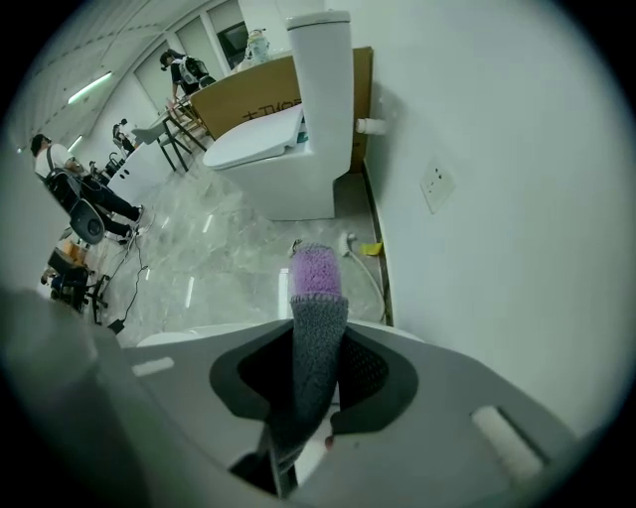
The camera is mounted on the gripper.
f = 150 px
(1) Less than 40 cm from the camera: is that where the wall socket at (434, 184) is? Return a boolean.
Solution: True
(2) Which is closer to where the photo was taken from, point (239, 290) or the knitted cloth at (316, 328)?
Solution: The knitted cloth at (316, 328).
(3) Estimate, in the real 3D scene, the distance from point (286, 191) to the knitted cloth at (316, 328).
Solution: 56.7 cm.
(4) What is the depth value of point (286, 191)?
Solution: 56.5 cm.
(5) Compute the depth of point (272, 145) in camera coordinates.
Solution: 38.1 cm.
